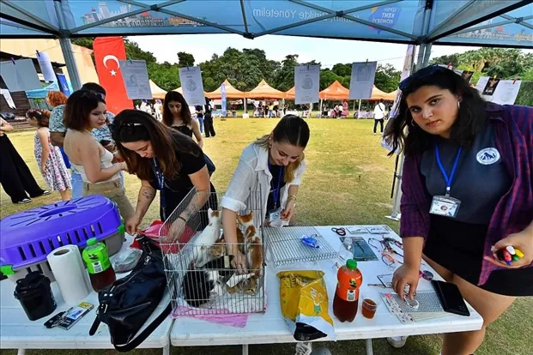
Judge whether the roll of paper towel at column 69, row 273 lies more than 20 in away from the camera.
Yep.
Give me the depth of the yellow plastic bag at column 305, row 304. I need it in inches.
Somewhere near 38.6 in.
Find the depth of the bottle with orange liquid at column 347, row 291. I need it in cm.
Roughly 97.7 cm.
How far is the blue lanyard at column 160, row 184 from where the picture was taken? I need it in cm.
Looks like 163.0 cm.
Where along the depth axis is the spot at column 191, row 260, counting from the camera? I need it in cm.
It's roughly 105.5 cm from the lens.
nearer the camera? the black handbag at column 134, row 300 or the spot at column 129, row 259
The black handbag at column 134, row 300 sits closer.
